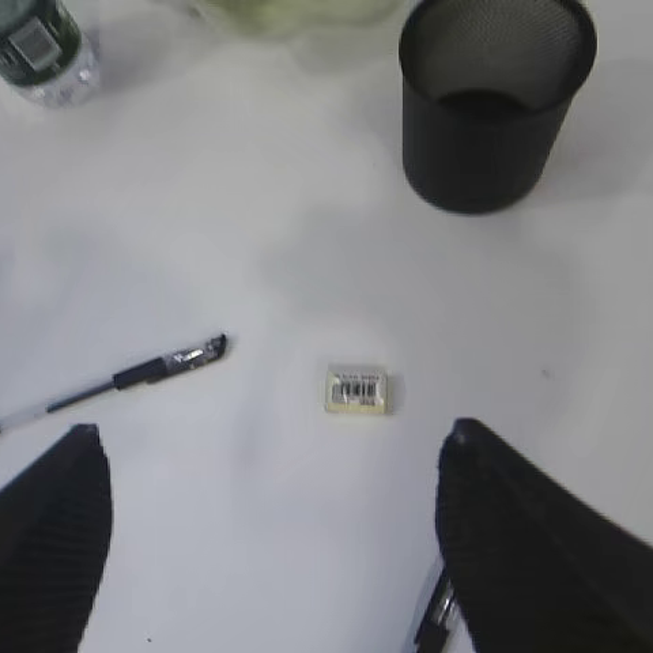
To grasp the eraser at (355, 389), the gripper must open about 0.034 m.
The eraser at (355, 389) is at a depth of 0.353 m.
